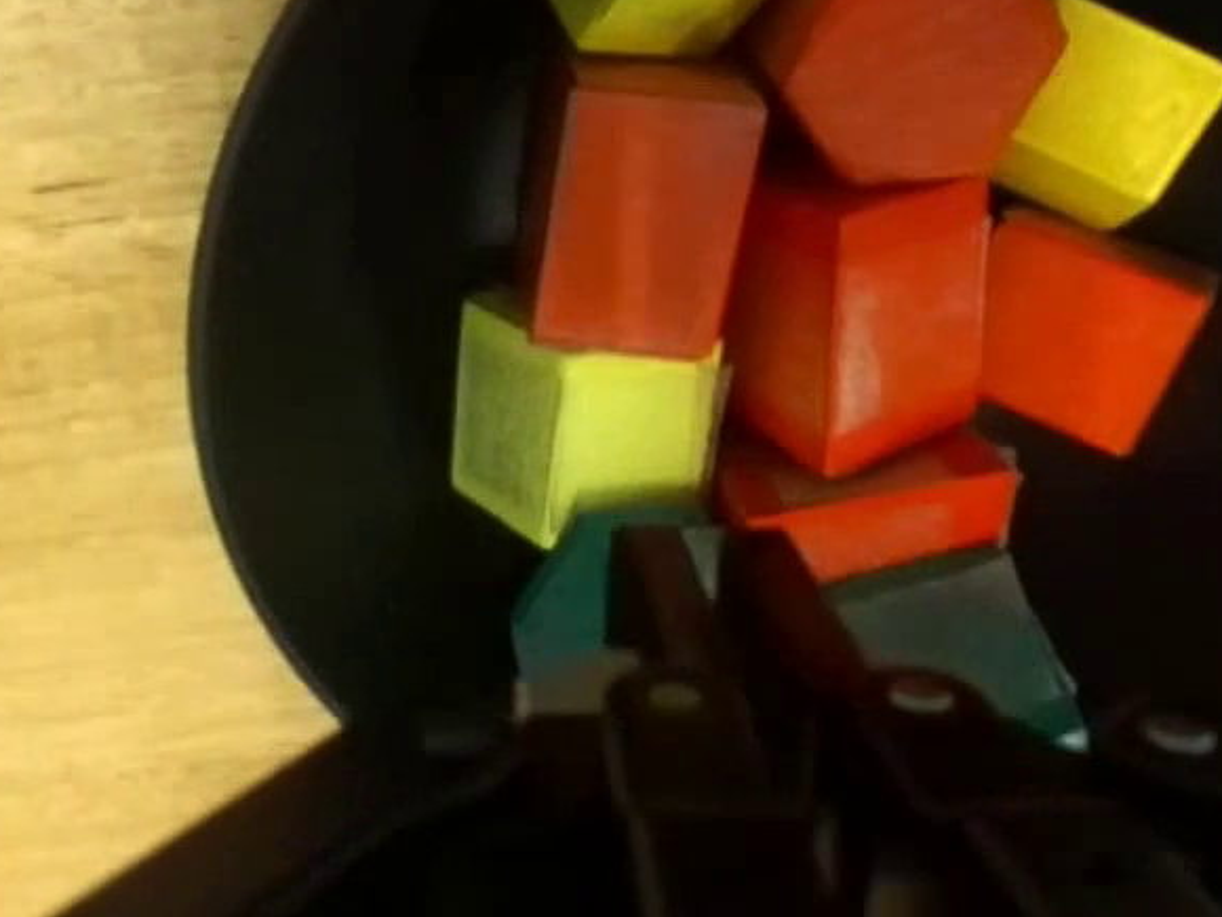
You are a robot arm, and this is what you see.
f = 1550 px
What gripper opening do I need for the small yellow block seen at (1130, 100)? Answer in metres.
0.022m
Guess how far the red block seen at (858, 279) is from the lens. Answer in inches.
8.6in
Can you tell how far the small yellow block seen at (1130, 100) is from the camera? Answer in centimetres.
21.9cm
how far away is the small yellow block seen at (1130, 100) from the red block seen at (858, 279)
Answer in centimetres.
4.7cm
